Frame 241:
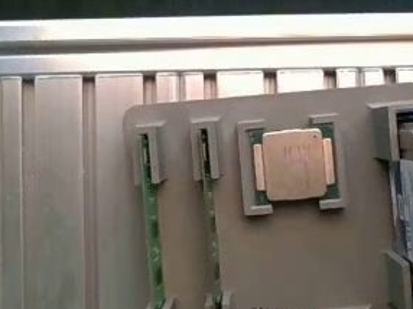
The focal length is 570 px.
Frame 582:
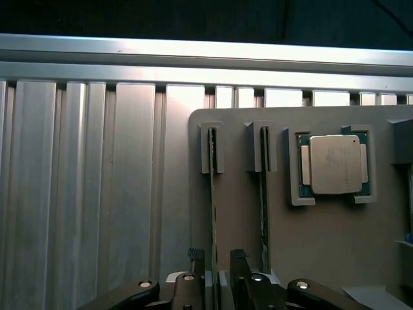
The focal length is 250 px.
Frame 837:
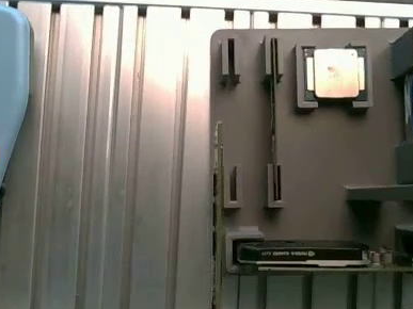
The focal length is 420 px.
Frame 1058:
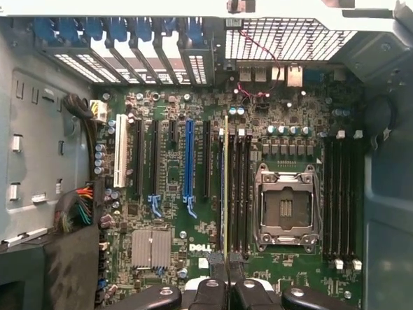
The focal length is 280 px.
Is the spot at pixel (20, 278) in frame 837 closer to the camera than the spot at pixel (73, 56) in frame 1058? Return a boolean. False
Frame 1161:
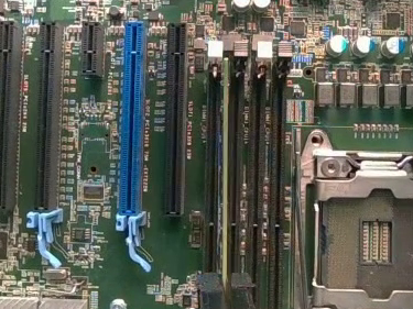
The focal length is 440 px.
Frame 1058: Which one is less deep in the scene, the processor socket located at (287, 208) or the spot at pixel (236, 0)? The spot at pixel (236, 0).
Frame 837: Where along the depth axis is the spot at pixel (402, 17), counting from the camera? 39.4cm.
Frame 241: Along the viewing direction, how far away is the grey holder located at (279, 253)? 36.9cm.
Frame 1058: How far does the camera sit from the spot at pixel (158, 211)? 33.5cm.
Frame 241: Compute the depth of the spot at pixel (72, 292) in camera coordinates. 38.6cm.
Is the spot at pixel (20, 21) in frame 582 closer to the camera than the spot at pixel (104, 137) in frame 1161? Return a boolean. False
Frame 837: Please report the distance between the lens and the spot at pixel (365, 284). 36.6cm.
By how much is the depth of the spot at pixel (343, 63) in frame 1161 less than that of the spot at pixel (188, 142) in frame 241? 16.4cm.
